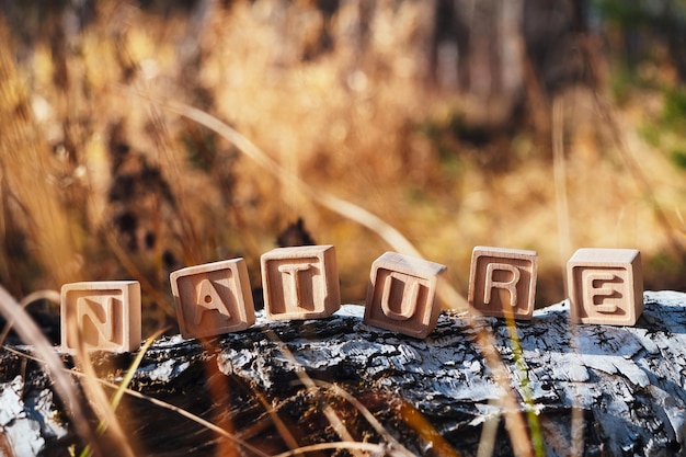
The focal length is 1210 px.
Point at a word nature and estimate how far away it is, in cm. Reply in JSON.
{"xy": [320, 294], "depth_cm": 50.1}
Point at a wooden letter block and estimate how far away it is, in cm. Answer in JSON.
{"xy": [213, 298], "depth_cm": 49.5}
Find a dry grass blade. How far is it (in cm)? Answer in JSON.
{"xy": [391, 240], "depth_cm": 49.5}
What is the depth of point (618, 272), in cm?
49.6
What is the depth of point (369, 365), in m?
0.471
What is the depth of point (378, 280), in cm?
50.0
